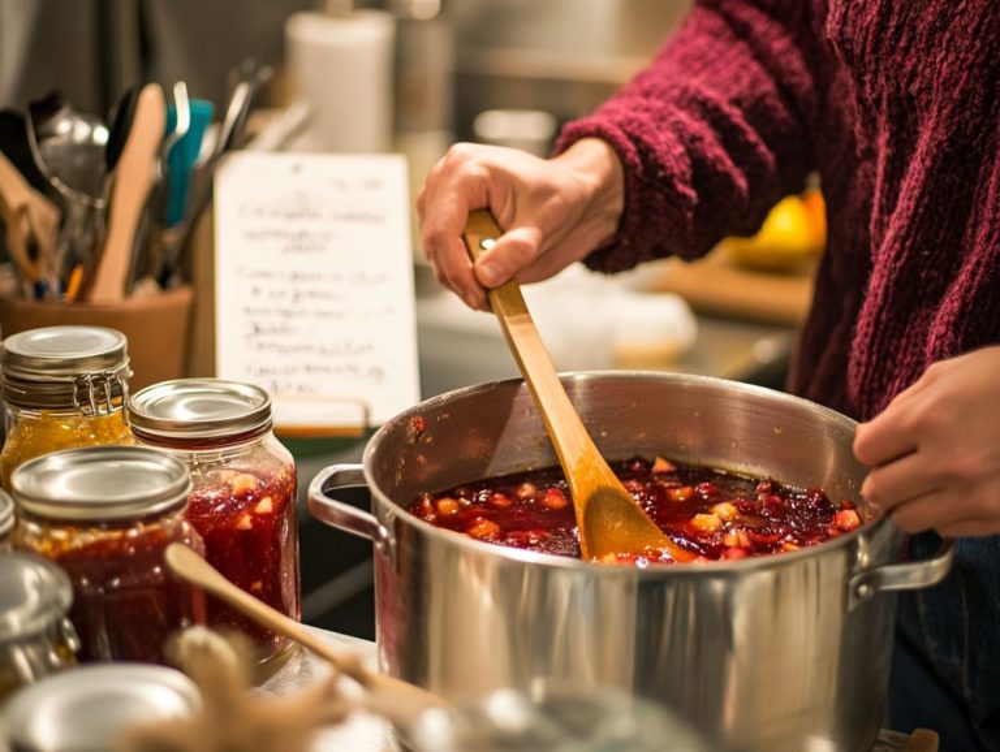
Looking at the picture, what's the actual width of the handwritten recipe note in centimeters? 13.2 centimeters.
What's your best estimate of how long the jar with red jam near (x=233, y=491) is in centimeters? 14.8 centimeters.
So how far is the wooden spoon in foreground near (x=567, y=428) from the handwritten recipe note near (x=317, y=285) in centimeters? 30.6 centimeters.
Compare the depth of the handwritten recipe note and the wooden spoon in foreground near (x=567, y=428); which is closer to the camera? The wooden spoon in foreground.
